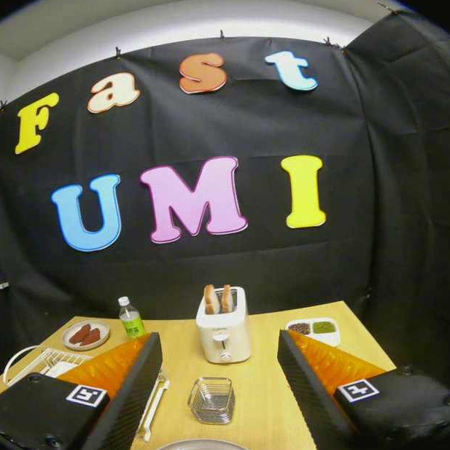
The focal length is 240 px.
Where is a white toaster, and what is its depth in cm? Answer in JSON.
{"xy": [222, 327], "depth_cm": 50.8}
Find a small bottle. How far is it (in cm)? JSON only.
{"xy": [131, 320], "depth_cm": 59.2}
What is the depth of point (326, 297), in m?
0.901
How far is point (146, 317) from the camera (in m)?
0.882
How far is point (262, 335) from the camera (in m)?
0.659
